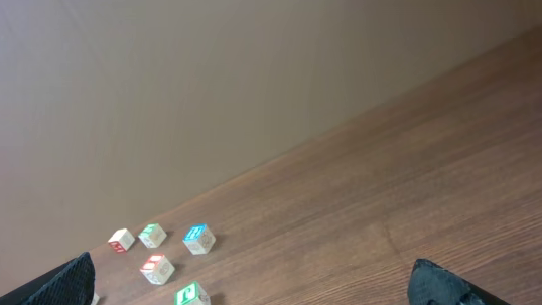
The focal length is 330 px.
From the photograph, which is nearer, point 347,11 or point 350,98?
point 347,11

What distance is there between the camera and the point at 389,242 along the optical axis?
33.8 centimetres

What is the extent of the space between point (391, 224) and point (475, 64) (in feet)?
1.309

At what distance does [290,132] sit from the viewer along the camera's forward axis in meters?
0.636

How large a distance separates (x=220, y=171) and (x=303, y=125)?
0.619 feet

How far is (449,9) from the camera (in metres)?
0.581

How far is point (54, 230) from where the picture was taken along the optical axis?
2.173ft

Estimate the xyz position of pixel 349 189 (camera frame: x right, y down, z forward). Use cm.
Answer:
(10.4, 5.0, 44.5)

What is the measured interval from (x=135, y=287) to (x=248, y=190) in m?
0.235

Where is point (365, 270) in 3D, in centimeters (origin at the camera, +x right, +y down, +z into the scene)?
(9.1, 11.4, 32.0)

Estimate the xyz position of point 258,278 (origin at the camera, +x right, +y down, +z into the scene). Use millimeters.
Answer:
(-15, 146, 378)

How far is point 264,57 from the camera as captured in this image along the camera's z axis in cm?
57.9

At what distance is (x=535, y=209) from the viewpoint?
29.6cm

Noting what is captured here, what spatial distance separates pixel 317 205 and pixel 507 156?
21.9 cm

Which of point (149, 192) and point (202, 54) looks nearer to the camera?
point (202, 54)

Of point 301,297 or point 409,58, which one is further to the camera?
point 409,58

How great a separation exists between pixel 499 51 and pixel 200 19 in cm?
52.1

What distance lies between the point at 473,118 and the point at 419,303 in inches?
17.31

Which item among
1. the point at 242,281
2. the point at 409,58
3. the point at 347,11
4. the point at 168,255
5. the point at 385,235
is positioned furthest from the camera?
the point at 409,58

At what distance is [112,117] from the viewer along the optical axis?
58.9 cm

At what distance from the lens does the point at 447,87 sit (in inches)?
22.31

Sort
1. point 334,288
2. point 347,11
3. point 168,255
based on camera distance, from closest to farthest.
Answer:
point 334,288, point 168,255, point 347,11

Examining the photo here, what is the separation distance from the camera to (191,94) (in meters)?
0.589
